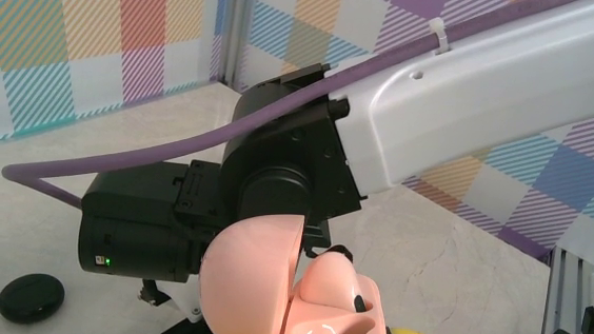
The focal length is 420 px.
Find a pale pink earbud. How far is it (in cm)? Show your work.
Position in the image: (329, 285)
Edges: (304, 273), (359, 284)
Span in the image = sqrt((359 - 304)**2 + (284 - 273)**2) = 56 px
Real span ~ 1.2 cm
Distance = focal length * real span / span in the image = 420 * 1.2 / 56 = 9.0 cm
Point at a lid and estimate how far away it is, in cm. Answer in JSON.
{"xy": [249, 263], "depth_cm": 7.0}
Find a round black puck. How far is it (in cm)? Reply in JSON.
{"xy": [34, 295], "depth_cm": 36.9}
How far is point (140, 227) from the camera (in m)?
0.229
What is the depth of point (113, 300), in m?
0.407
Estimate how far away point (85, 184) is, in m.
0.517
